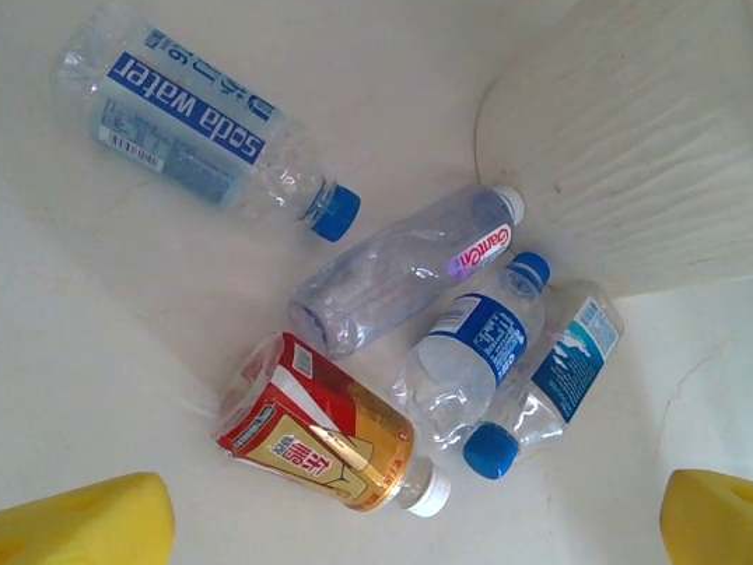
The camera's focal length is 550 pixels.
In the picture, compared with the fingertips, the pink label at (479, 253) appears higher.
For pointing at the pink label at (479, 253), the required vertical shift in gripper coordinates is down.
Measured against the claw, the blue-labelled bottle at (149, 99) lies left.
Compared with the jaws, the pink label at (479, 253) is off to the right.
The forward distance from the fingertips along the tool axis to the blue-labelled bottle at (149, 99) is 20.3 cm.
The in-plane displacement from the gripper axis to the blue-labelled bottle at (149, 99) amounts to 12.5 cm to the left and 4.4 cm up.
